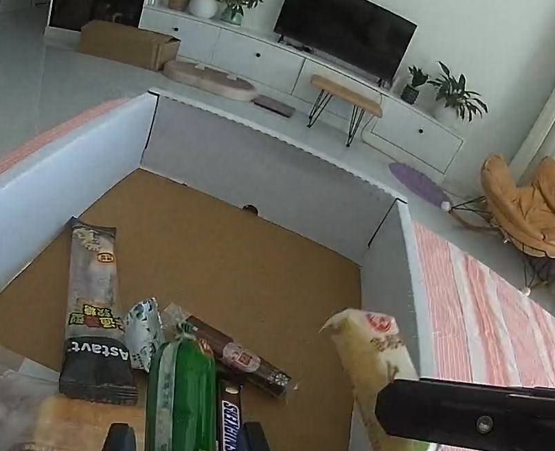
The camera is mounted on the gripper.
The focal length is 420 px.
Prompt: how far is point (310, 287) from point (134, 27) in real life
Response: 3.00 m

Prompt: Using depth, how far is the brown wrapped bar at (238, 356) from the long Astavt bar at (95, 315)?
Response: 0.11 m

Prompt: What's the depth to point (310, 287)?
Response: 0.44 m

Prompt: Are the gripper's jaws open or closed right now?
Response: They look open.

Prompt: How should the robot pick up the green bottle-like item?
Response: Grip it gently around its sides.

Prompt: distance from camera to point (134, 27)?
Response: 2.79 m

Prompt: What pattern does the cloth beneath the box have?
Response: It has pink and white stripes.

